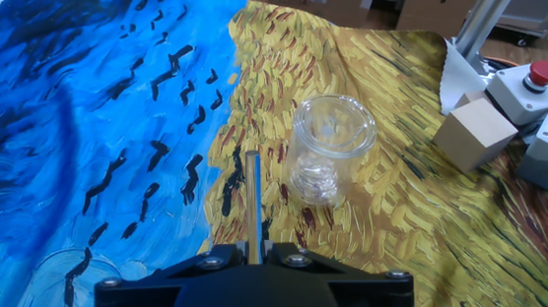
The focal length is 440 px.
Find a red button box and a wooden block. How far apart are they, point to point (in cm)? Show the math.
Red button box: pixel (527, 86), depth ≈ 56.4 cm
Wooden block: pixel (473, 135), depth ≈ 52.2 cm
Offset across the image ≈ 10.7 cm
Depth offset = 56.4 - 52.2 = 4.2 cm
Total distance = √(offset across the image² + depth offset²) = √(10.7² + 4.2²) = 11.5 cm
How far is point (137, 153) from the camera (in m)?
0.526
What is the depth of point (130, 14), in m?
0.679
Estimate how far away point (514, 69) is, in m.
0.589
